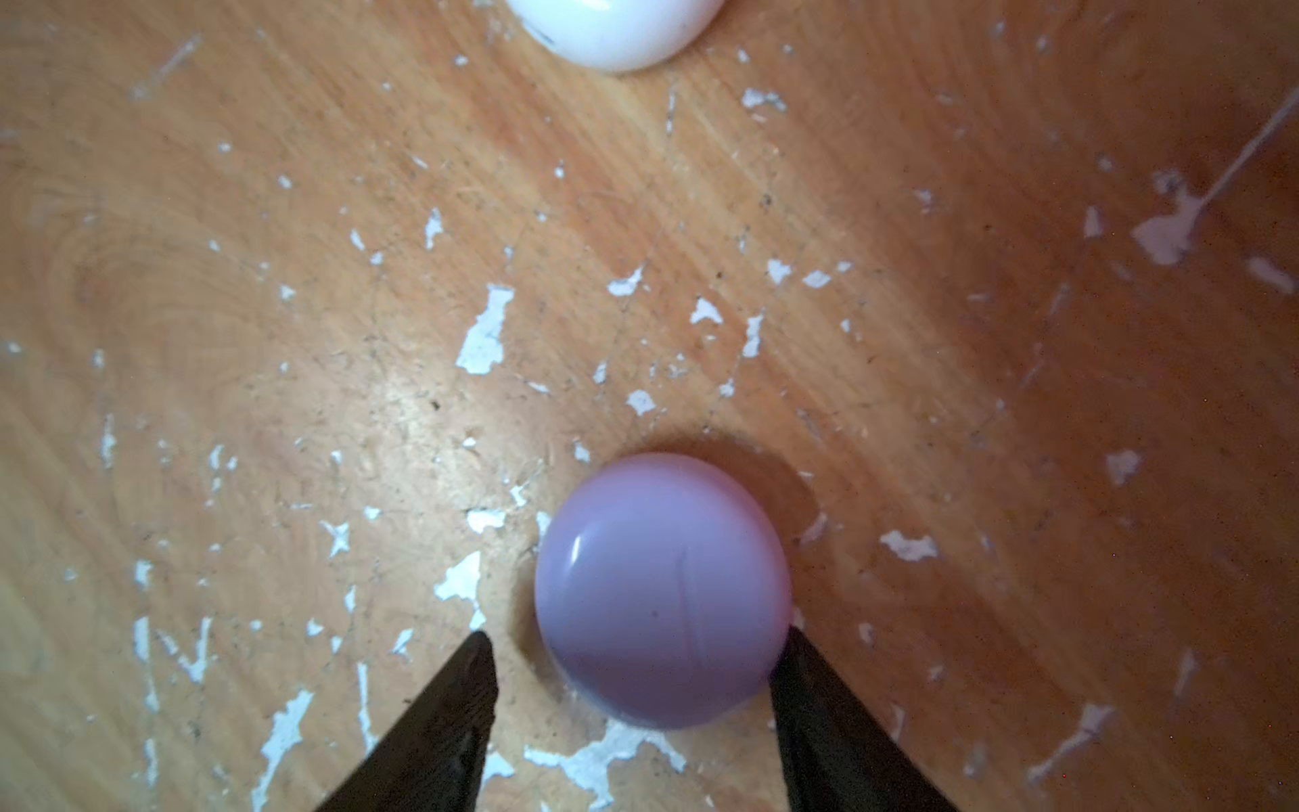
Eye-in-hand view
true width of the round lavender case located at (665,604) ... 4.7 cm
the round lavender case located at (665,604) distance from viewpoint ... 8.2 cm
